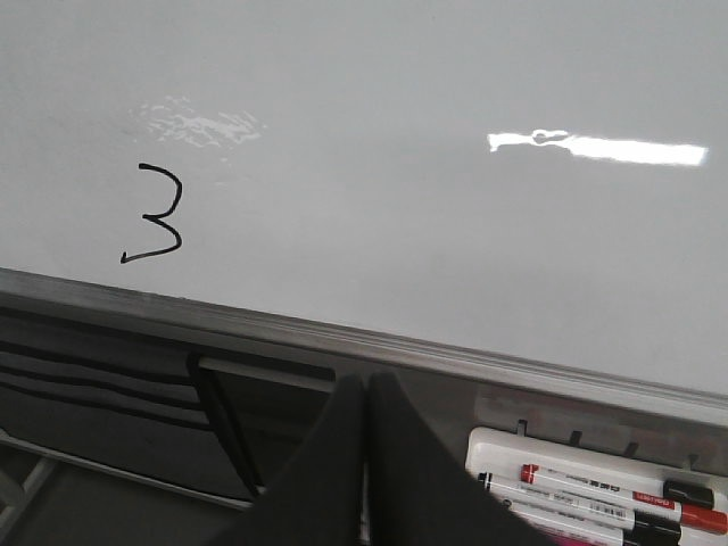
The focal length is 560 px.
The spot at (x=164, y=522) sits 44.8 in from the camera.
Along the optical axis, the spot at (x=121, y=528) is offset behind the spot at (x=143, y=59) by 30.2 in.
The z-distance from the camera to the spot at (x=65, y=261) is 16.5 in.
The spot at (x=102, y=427) has a depth from the camera of 25.8 in.
Between the spot at (x=60, y=291) and the spot at (x=357, y=207), the nearer to the camera turns out to be the spot at (x=357, y=207).
Measured point to point, the spot at (x=60, y=291) and the spot at (x=121, y=528) are 36.2 in apart.
The Euclidean distance from the spot at (x=65, y=261) to the spot at (x=143, y=59) measures 6.4 in.
